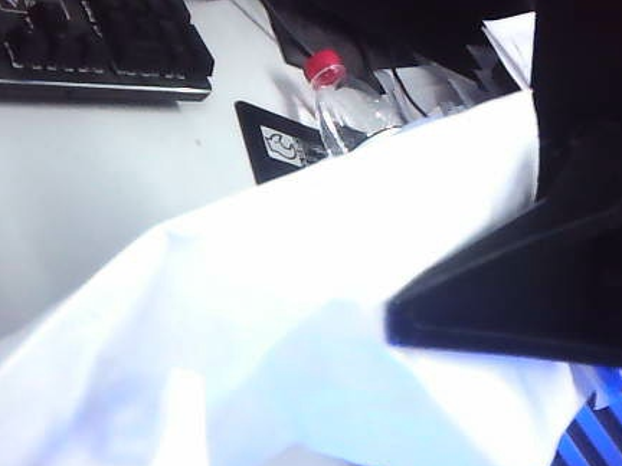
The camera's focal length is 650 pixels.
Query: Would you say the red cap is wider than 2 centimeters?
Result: yes
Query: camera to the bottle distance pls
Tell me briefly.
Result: Approximately 55.2 centimeters.
